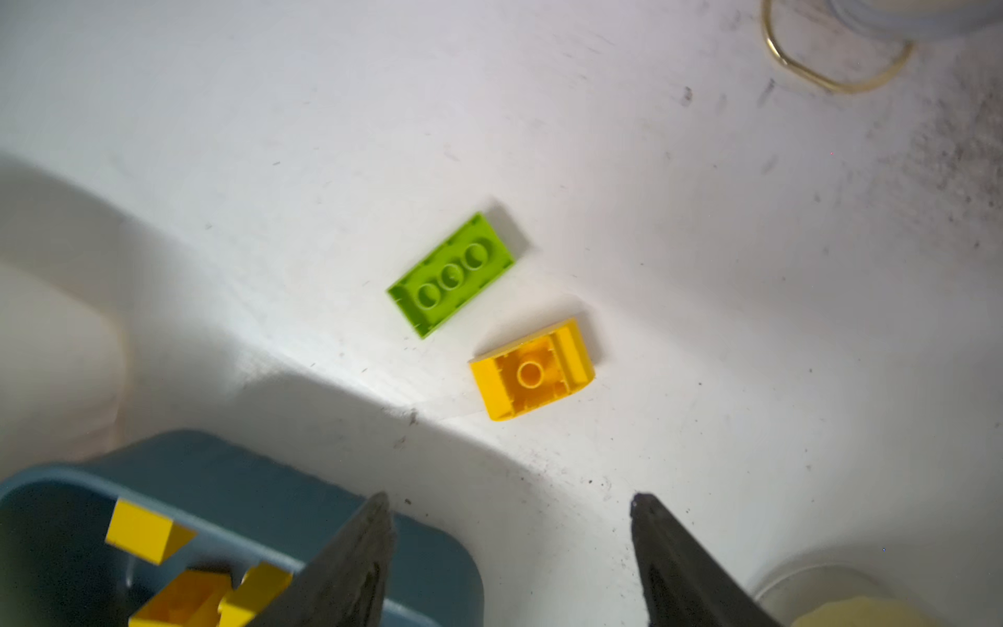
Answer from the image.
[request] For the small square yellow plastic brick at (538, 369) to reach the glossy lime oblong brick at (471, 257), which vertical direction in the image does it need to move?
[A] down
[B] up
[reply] B
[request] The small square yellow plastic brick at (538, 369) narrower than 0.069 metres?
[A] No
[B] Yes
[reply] B
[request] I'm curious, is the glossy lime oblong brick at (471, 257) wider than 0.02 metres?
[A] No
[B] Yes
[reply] B
